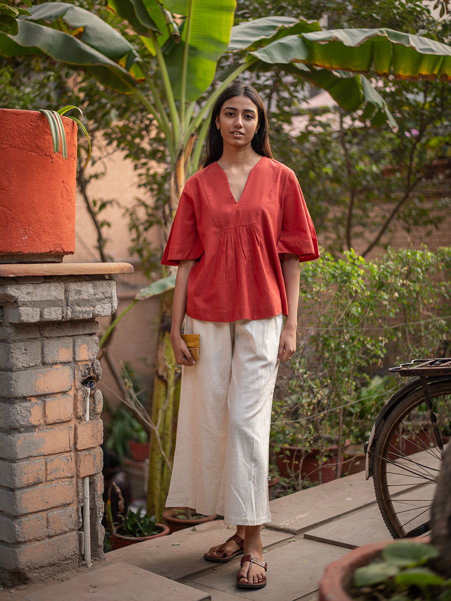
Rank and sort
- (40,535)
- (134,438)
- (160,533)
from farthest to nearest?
(134,438)
(160,533)
(40,535)

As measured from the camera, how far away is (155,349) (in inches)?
344

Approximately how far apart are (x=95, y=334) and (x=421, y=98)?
5.52m

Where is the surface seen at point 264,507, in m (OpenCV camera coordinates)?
(0.16, 0.85, 2.51)

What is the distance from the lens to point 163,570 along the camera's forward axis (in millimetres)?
2605

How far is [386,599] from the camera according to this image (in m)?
1.24

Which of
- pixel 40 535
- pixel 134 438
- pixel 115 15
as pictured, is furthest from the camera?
pixel 134 438

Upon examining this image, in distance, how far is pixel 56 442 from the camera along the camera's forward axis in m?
2.45

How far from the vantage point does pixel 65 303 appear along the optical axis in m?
2.43

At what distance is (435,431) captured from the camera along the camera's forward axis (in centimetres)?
262

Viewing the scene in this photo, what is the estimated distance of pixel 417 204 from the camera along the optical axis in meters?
7.65

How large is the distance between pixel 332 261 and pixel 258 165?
5.54 feet

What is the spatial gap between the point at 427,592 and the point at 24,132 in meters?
2.00

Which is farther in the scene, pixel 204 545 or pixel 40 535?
pixel 204 545

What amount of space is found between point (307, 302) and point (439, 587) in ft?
10.4

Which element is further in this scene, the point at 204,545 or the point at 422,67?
the point at 422,67

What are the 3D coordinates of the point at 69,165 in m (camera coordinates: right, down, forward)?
(-0.63, -0.55, 2.50)

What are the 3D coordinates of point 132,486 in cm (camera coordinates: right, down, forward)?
(-117, 234, 771)

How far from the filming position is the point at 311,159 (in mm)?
6539

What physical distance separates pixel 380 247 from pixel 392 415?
5390 mm

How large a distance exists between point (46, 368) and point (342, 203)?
5.79 m

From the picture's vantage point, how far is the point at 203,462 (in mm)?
2625

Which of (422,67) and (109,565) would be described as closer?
(109,565)
